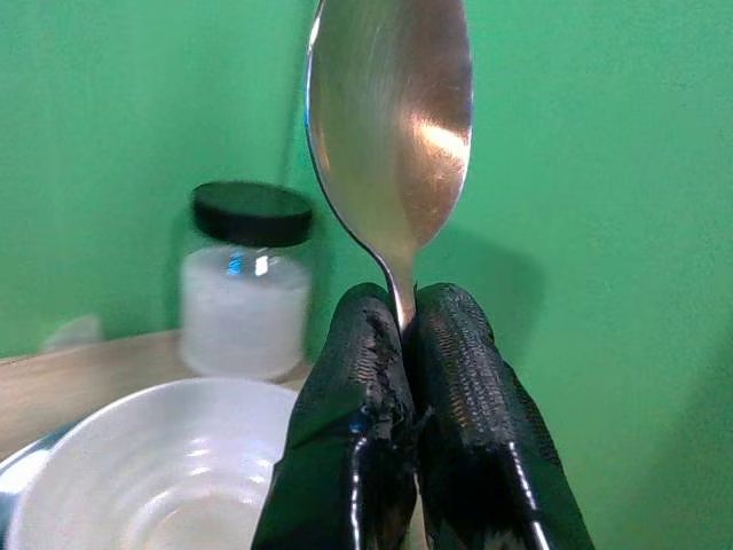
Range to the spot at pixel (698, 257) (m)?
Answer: roughly 0.203 metres
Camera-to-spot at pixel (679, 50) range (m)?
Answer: roughly 0.198 metres
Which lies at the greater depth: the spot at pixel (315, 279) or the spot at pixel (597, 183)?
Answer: the spot at pixel (315, 279)
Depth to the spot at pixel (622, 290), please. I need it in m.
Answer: roughly 0.229 metres
